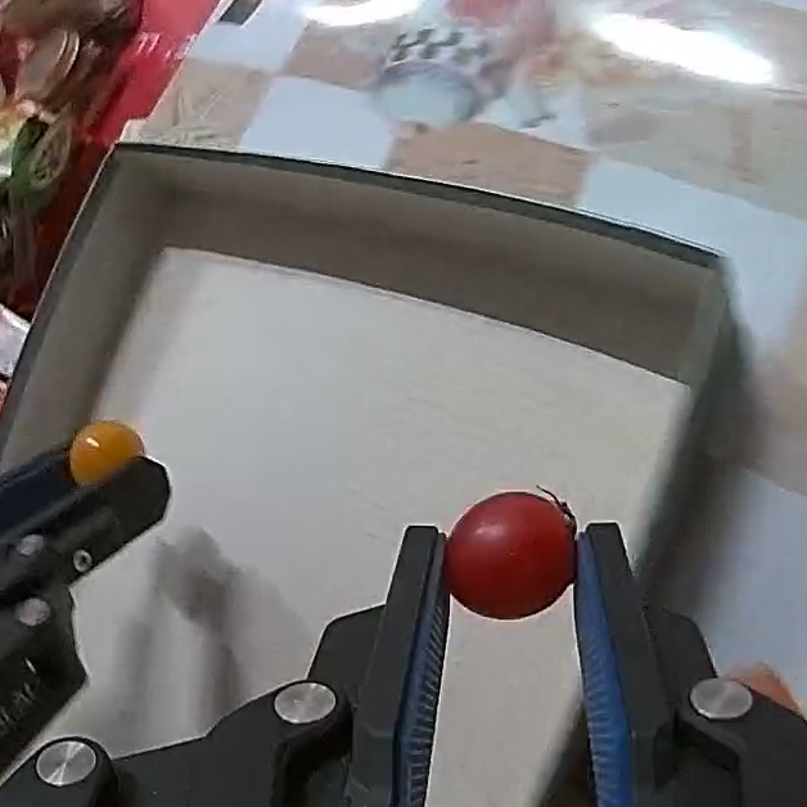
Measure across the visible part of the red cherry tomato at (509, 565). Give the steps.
Real size ≈ 1.9 cm
Edge pixels: (509, 492), (509, 618)
Size in the image = 618 − 492 = 126 px
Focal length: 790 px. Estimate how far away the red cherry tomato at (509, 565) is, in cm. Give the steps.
Distance from the camera = focal length × real size ÷ size in the image = 790 × 1.9 ÷ 126 = 11.9 cm
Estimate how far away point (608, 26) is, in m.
0.224
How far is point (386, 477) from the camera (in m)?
0.206
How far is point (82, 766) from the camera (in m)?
0.060
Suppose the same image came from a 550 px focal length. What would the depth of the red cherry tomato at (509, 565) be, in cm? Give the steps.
Distance from the camera = focal length × real size ÷ size in the image = 550 × 1.9 ÷ 126 = 8.3 cm
